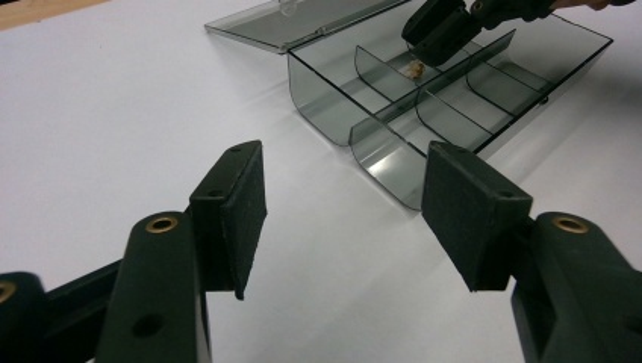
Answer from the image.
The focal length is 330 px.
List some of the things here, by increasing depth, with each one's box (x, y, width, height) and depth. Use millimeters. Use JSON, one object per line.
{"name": "small brown object", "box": [406, 59, 19, 21], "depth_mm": 253}
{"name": "transparent gray plastic organizer box", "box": [206, 0, 406, 210], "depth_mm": 255}

